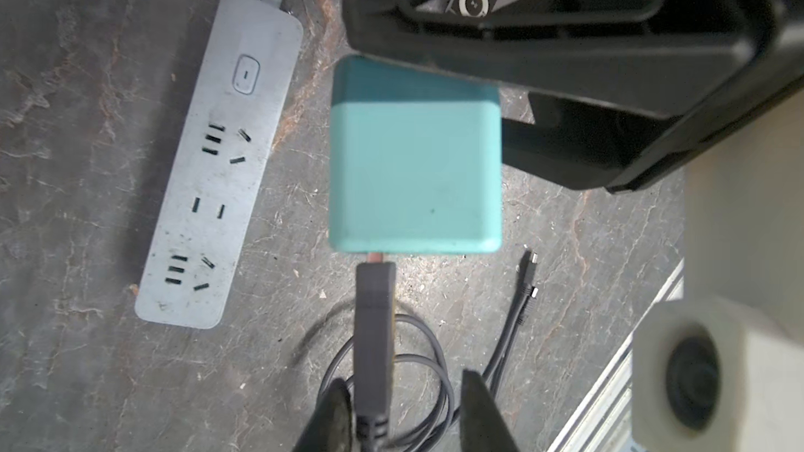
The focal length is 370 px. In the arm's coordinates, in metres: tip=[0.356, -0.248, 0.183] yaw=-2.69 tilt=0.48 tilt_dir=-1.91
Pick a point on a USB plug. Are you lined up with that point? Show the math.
USB plug: at (375, 324)
Going straight down, the gripper lands at: (316, 238)
Error right in the picture ~ -0.007 m (measured parallel to the ground, though from here the point appears right of the landing spot)
Error up in the picture ~ 0.022 m (measured parallel to the ground, though from here the point appears below the landing spot)
Picture right, in the arm's axes = (cos(yaw), sin(yaw)) = (cos(-2.69), sin(-2.69)) = (-0.900, -0.436)
Picture up, in the arm's axes = (-sin(yaw), cos(yaw)) = (0.436, -0.900)
Move = error right * picture right + error up * picture up = -0.007 * (-0.900, -0.436) + 0.022 * (0.436, -0.900) = (0.016, -0.017) m
Target = tip + move = (0.356, -0.248) + (0.016, -0.017) = (0.372, -0.265) m
Distance to move = sqrt(0.016**2 + (-0.017)**2) = 0.023 m
Lined up (within 0.02 m)? 0.023 >= 0.02, so no
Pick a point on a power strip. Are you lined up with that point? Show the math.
Power strip: at (218, 158)
Going straight down, the gripper lands at: (316, 238)
Error right in the picture ~ -0.055 m
Error up in the picture ~ 0.054 m
Picture right, in the arm's axes = (cos(yaw), sin(yaw)) = (cos(-2.69), sin(-2.69)) = (-0.900, -0.436)
Picture up, in the arm's axes = (-sin(yaw), cos(yaw)) = (0.436, -0.900)
Move = error right * picture right + error up * picture up = -0.055 * (-0.900, -0.436) + 0.054 * (0.436, -0.900) = (0.073, -0.025) m
Target = tip + move = (0.356, -0.248) + (0.073, -0.025) = (0.429, -0.273) m
Distance to move = sqrt(0.073**2 + (-0.025)**2) = 0.077 m
Lined up (within 0.02 m)? 0.077 >= 0.02, so no
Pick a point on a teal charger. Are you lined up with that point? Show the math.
Teal charger: at (414, 175)
Going straight down, the gripper lands at: (316, 238)
Error right in the picture ~ 0.002 m
Error up in the picture ~ 0.055 m
Picture right, in the arm's axes = (cos(yaw), sin(yaw)) = (cos(-2.69), sin(-2.69)) = (-0.900, -0.436)
Picture up, in the arm's axes = (-sin(yaw), cos(yaw)) = (0.436, -0.900)
Move = error right * picture right + error up * picture up = 0.002 * (-0.900, -0.436) + 0.055 * (0.436, -0.900) = (0.022, -0.050) m
Target = tip + move = (0.356, -0.248) + (0.022, -0.050) = (0.378, -0.298) m
Distance to move = sqrt(0.022**2 + (-0.050)**2) = 0.055 m
Lined up (within 0.02 m)? 0.055 >= 0.02, so no
